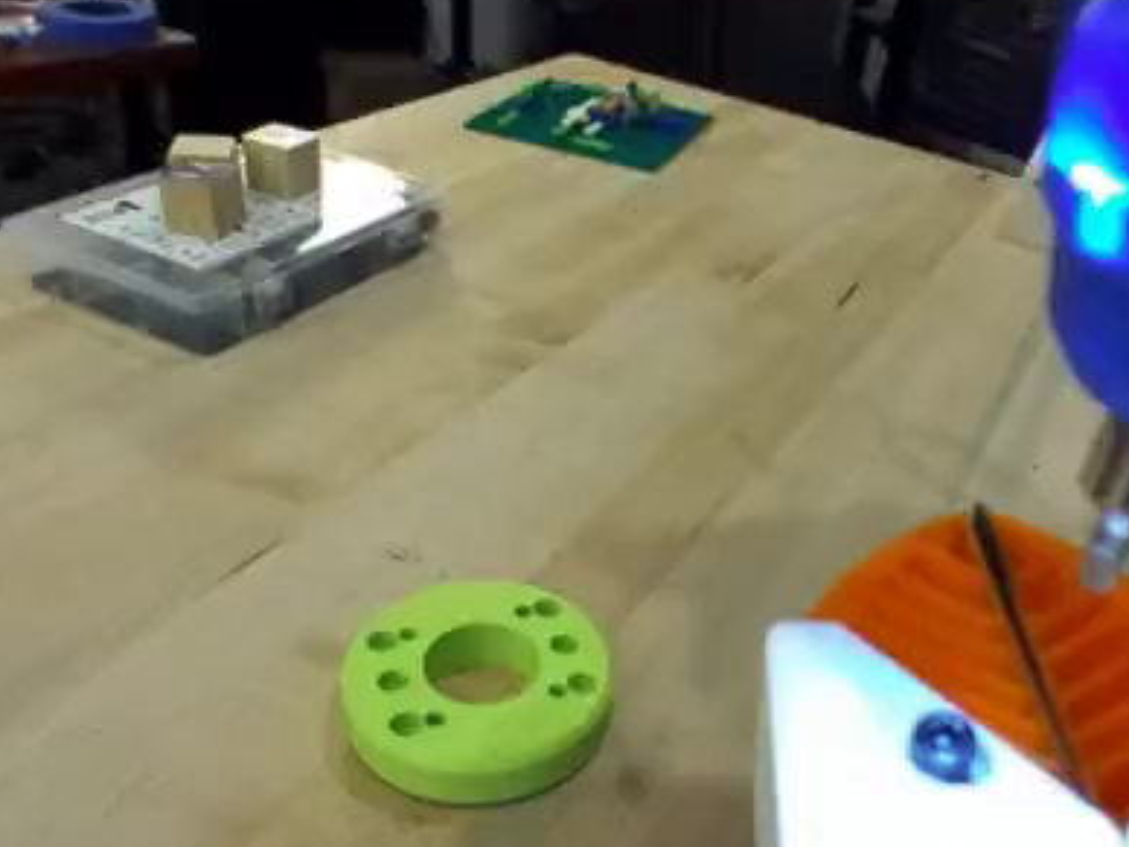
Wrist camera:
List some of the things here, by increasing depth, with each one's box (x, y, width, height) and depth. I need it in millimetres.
- lime green ring: [340, 582, 271, 224], 315 mm
- clear plastic case: [3, 154, 436, 198], 517 mm
- small wooden cube: [160, 163, 84, 79], 517 mm
- small wooden cube: [166, 134, 73, 35], 534 mm
- small wooden cube: [244, 125, 79, 73], 570 mm

